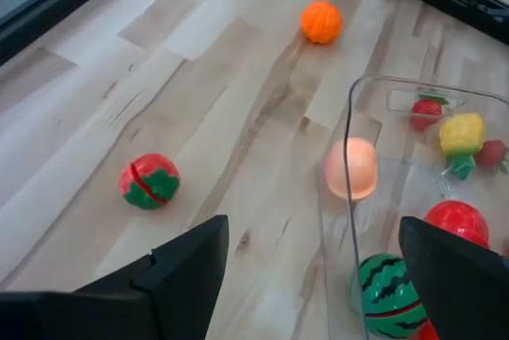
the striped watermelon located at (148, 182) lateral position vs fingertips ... 11.7 cm to the left
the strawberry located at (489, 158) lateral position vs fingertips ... 22.9 cm to the right
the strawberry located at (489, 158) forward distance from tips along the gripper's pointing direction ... 25.3 cm
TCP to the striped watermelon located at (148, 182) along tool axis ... 12.1 cm
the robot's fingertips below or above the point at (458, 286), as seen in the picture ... above
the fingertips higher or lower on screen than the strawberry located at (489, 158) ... lower
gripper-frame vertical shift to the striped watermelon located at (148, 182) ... 3.0 cm down
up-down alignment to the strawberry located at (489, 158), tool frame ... 5.0 cm down
